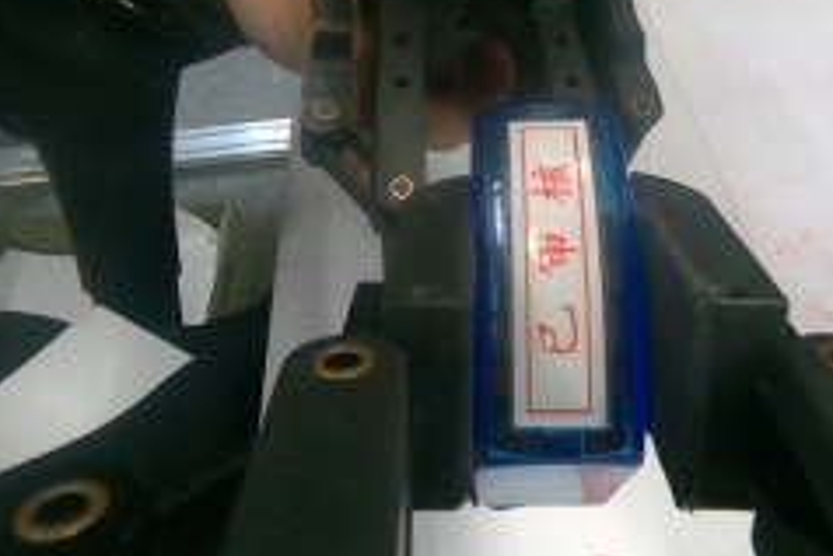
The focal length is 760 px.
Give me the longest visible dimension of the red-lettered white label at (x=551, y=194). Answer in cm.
About 3.6cm

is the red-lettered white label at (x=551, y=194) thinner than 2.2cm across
Yes

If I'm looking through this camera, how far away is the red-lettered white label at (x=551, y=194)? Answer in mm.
About 91mm

